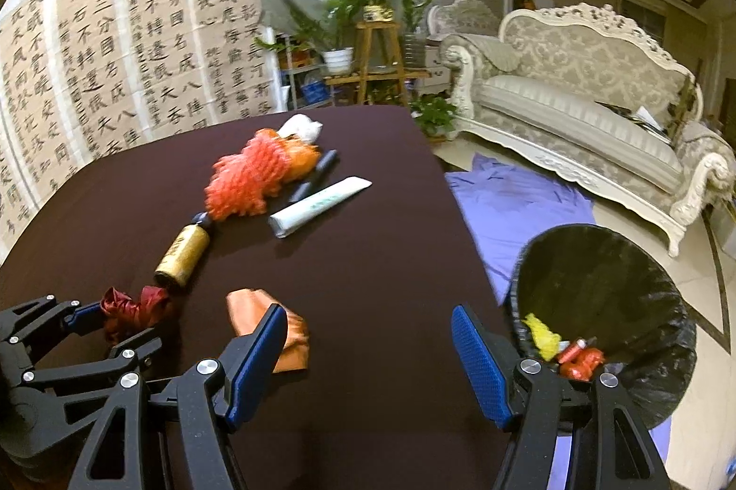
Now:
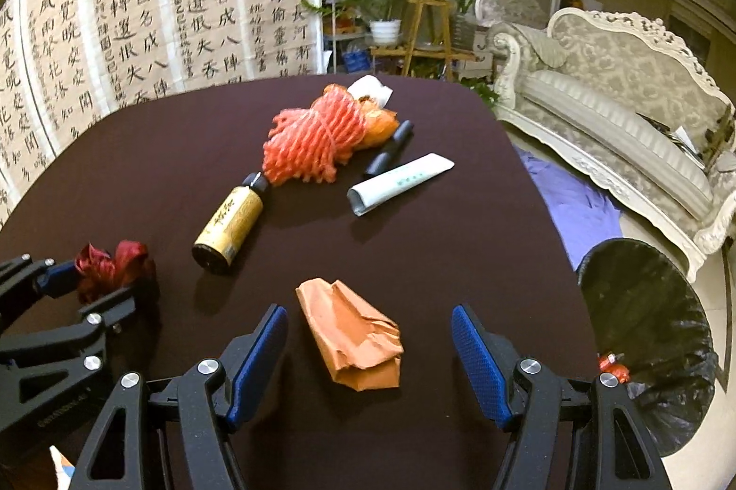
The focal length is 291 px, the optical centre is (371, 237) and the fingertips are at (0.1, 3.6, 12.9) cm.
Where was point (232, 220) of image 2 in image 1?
[183, 251]
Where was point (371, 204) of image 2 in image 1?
[289, 227]
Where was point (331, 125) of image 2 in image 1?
[256, 165]
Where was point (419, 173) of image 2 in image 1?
[333, 196]
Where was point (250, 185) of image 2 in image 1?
[197, 222]
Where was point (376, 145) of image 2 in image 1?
[301, 176]
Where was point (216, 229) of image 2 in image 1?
[171, 259]
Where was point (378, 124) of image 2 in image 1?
[300, 159]
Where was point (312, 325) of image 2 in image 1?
[236, 324]
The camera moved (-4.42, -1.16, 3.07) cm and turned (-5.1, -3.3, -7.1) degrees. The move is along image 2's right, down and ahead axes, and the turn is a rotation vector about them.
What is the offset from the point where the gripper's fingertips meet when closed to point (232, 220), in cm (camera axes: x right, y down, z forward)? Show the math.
Same point in image 1: (183, 251)
Lens distortion: too large to triangulate
Estimated depth ≈ 14.7 cm
Right of the camera ≈ -7.6 cm
Down from the camera ≈ -0.9 cm
Offset = (right, down, depth) − fingertips = (-7.6, -0.9, 14.7) − (0.1, 3.6, 12.9) = (-7.7, -4.5, 1.8) cm
If I closed now, would that point be between the fingertips? no
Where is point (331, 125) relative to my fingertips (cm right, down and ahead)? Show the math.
Same point in image 1: (256, 165)
Lens distortion: too large to triangulate
Estimated depth ≈ 18.1 cm
Right of the camera ≈ -2.6 cm
Down from the camera ≈ -7.4 cm
Offset = (right, down, depth) − fingertips = (-2.6, -7.4, 18.1) − (0.1, 3.6, 12.9) = (-2.7, -11.0, 5.2) cm
If I closed now, would that point be between the fingertips? no
